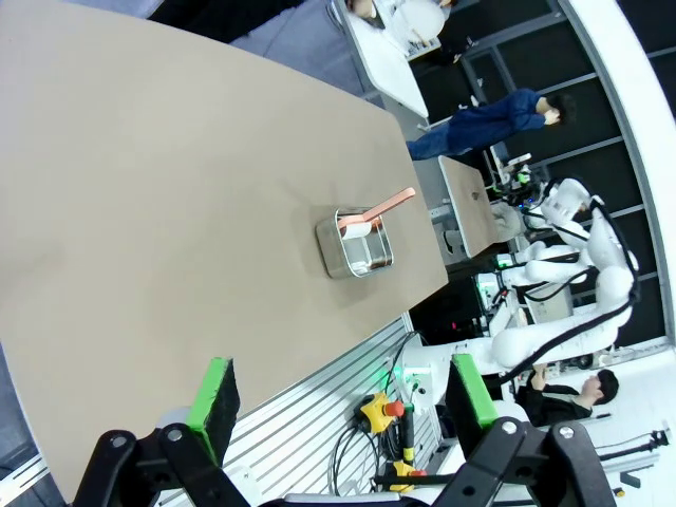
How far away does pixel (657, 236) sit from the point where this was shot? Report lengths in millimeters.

3271 mm, roughly.

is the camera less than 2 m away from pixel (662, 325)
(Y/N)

N.

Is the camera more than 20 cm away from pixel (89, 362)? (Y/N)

Y.

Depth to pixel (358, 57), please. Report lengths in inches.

The depth is 48.0 in.

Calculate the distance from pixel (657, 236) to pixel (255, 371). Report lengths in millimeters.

approx 4692 mm

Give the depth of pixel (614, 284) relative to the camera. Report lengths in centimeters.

80.7 cm, roughly.

